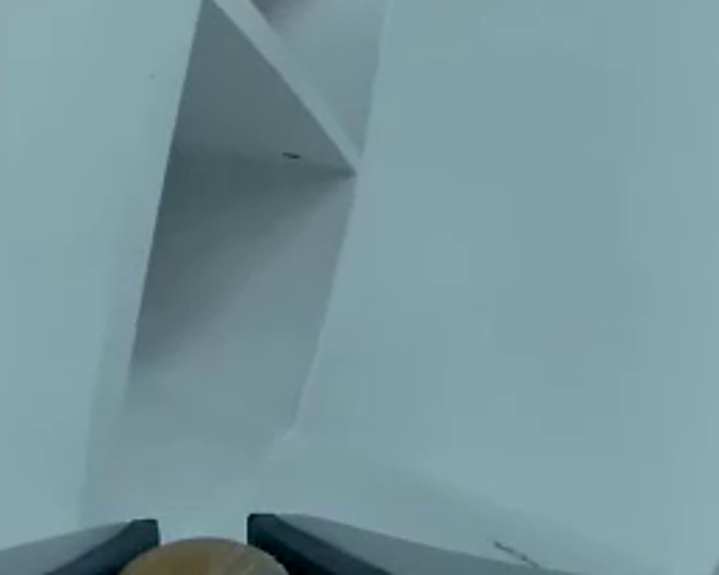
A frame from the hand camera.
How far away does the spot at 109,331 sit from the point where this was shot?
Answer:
116 mm.
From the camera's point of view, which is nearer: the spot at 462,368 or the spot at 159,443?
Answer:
The spot at 159,443.
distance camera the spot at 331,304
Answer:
408 mm.
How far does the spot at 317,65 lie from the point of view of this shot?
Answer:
378 mm.
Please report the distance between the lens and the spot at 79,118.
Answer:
116 mm.
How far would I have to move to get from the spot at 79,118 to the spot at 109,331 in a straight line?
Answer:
76 mm.
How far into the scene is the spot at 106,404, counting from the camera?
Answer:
118 mm.
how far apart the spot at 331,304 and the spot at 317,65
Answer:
225 mm.
